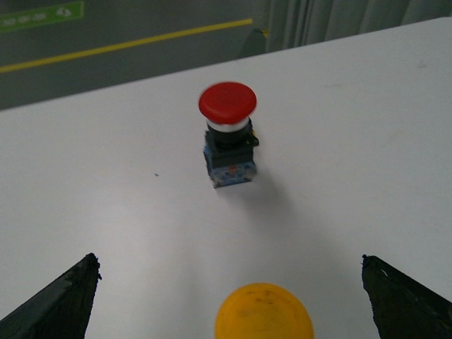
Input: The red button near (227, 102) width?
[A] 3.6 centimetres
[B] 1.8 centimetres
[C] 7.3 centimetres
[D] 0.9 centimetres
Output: A
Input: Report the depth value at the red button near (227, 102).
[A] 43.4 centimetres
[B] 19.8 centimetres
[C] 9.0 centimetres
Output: B
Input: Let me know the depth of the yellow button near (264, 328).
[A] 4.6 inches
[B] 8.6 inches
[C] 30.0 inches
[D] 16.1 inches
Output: A
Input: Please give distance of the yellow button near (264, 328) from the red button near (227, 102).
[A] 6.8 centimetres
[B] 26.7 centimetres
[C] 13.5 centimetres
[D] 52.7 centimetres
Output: C
